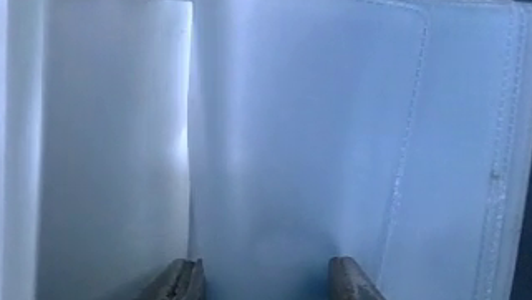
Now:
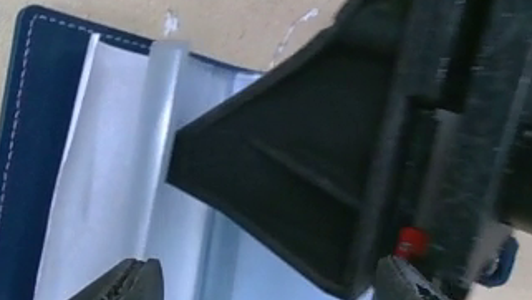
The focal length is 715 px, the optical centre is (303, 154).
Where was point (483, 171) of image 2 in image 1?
out of view
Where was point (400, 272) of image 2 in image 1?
on the gripper
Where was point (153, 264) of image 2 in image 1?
on the gripper
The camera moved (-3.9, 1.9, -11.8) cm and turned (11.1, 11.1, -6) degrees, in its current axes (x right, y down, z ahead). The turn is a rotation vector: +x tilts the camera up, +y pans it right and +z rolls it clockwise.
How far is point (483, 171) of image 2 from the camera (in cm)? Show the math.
Match in image 1: out of view, so can't triangulate
Estimated depth ≈ 14.2 cm
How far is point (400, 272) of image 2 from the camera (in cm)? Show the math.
Match in image 1: it moves with the camera, so can't triangulate
Estimated depth ≈ 13.2 cm
